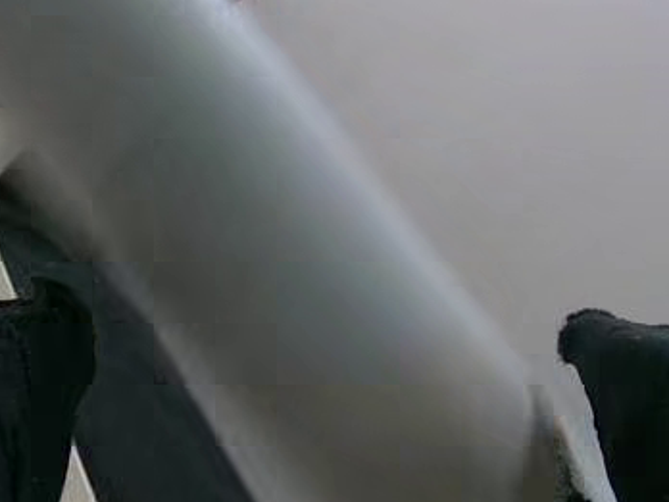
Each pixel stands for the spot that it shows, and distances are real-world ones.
How far apart, point to point, are the spot at pixel (298,175) and the spot at pixel (256,304)?
15 mm.
How much distance separates the camera from the spot at pixel (489,416)?
Options: 176 mm | 362 mm | 86 mm
86 mm
Can you measure the spot at pixel (237,64) to the spot at pixel (64,68)?
18 mm.
How much distance separates the camera from the spot at pixel (237,64)?
Options: 85 mm | 166 mm
85 mm
What's the range from the camera to the spot at pixel (172,137)?
Options: 20 mm | 41 mm | 82 mm | 164 mm
82 mm
How much is the distance from the spot at pixel (489,416) to the spot at pixel (172,137)?
Options: 45 mm | 84 mm
45 mm
Give the depth of the spot at pixel (256,304) relative to the camera.
Options: 459 mm | 258 mm | 145 mm | 82 mm
82 mm
The spot at pixel (64,68) — depth?
Options: 141 mm | 81 mm | 244 mm
81 mm
